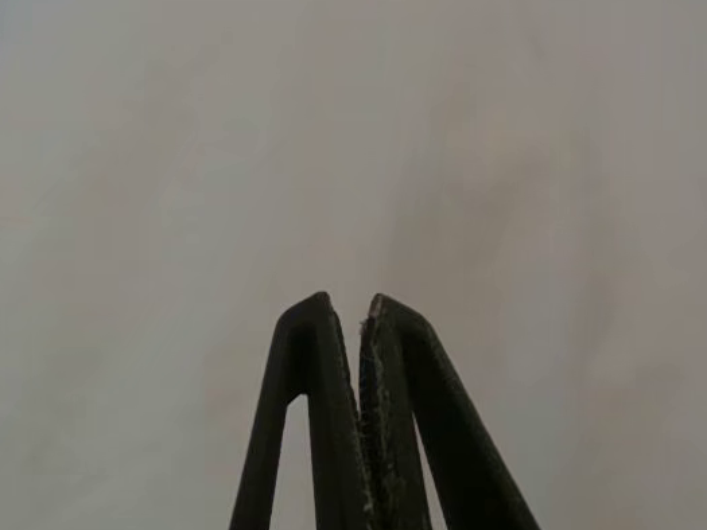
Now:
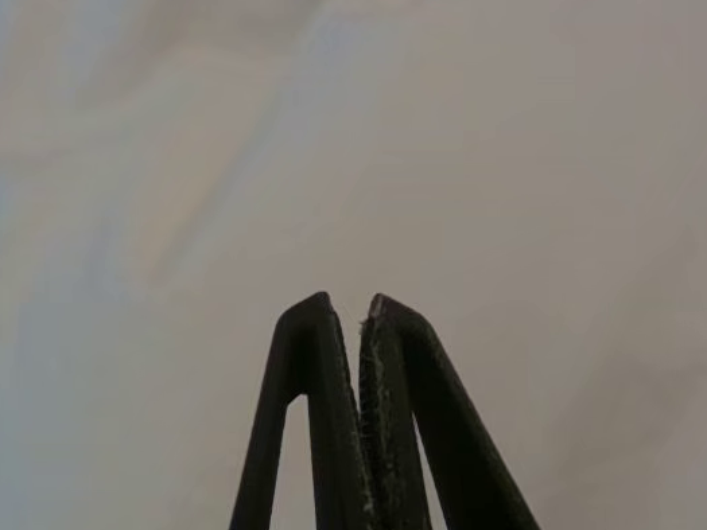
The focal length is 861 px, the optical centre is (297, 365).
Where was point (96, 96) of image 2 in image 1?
out of view
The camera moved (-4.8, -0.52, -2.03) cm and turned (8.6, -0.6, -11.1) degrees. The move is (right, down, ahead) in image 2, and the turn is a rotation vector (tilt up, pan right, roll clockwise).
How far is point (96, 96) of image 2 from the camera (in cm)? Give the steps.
Match in image 1: out of view, so can't triangulate
Depth by eye ≈ 32.8 cm
